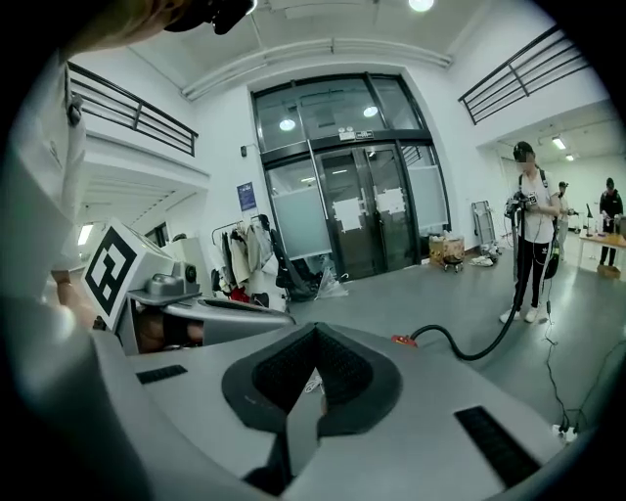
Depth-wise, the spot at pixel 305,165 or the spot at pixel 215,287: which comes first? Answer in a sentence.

The spot at pixel 215,287 is nearer.

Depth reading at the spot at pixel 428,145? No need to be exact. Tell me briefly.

Somewhere near 8ft.

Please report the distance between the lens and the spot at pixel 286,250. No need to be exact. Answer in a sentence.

I'd estimate 9ft.

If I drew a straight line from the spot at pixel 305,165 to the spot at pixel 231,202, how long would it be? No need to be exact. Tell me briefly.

roughly 5ft

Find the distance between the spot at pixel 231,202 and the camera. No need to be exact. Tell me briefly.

8ft.

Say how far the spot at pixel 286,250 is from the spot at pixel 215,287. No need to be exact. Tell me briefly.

~5ft

